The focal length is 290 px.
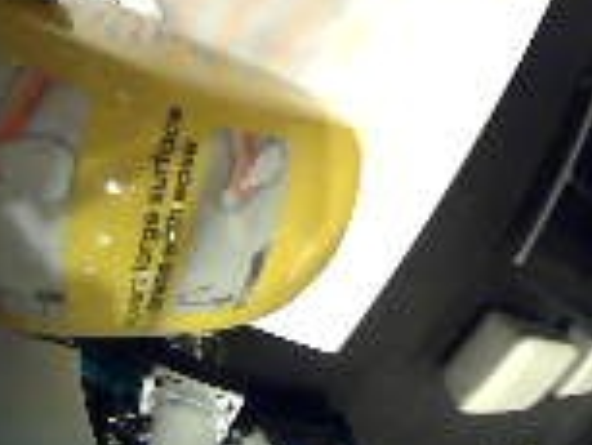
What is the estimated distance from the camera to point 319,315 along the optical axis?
17.15 inches

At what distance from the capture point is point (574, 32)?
0.753 metres

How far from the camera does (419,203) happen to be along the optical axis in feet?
1.211

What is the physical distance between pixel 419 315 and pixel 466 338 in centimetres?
36.6

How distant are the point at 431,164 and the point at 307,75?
7.72 inches

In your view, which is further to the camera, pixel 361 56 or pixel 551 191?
pixel 551 191

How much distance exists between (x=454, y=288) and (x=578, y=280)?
98.1 cm

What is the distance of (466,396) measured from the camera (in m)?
1.182

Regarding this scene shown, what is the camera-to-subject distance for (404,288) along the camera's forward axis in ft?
3.929

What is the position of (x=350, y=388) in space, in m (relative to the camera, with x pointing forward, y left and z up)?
(1.419, -0.214, -0.842)

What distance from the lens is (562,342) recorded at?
1.077 m

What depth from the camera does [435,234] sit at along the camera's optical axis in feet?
3.637

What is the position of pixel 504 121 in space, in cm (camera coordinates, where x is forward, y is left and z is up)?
(94.2, -84.4, 38.1)

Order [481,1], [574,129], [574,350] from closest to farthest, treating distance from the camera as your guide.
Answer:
1. [481,1]
2. [574,129]
3. [574,350]

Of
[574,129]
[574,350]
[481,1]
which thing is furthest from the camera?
[574,350]

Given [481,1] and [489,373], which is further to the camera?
[489,373]

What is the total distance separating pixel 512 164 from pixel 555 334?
104.7 centimetres

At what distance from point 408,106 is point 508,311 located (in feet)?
5.003

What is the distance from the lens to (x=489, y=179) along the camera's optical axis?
103.1cm

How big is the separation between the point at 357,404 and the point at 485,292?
88.5 centimetres

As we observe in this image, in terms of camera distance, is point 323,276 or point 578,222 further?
point 578,222

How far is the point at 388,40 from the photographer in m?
0.292

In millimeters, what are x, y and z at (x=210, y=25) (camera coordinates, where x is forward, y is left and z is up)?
(293, 113, 213)
